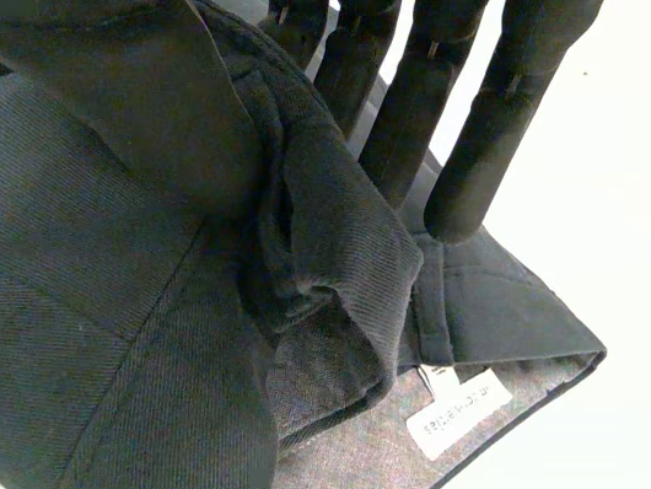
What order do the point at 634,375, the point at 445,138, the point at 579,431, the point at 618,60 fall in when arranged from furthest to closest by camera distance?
the point at 618,60 → the point at 445,138 → the point at 634,375 → the point at 579,431

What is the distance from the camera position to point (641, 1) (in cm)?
57.0

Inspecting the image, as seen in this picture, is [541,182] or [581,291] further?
[541,182]

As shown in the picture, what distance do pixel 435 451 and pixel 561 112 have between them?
59.0 centimetres

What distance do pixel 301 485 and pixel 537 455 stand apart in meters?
0.13

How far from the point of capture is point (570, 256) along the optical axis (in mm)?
405

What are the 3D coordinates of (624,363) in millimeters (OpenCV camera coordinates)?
(200, 79, 334)

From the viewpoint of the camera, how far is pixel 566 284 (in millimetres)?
366

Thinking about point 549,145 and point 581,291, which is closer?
point 581,291

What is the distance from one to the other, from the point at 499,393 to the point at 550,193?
30.3 cm

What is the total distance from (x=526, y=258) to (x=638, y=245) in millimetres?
261

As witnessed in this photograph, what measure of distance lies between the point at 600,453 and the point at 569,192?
0.33 metres

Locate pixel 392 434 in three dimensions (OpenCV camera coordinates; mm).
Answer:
(26, 74, 193)

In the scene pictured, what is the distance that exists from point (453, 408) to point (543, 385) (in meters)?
0.07

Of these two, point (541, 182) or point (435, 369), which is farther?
point (541, 182)

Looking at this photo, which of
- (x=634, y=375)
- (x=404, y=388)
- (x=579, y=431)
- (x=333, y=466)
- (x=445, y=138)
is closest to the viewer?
(x=333, y=466)

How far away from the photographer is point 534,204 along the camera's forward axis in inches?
17.18

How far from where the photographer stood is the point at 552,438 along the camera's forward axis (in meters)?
0.24

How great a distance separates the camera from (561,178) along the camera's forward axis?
53.9 centimetres

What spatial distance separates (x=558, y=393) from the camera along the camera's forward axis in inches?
10.20

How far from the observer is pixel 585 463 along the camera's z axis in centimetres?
24.6

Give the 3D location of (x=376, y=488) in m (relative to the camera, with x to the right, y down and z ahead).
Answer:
(0.018, 0.087, 0.176)

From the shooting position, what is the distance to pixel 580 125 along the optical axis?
2.123ft
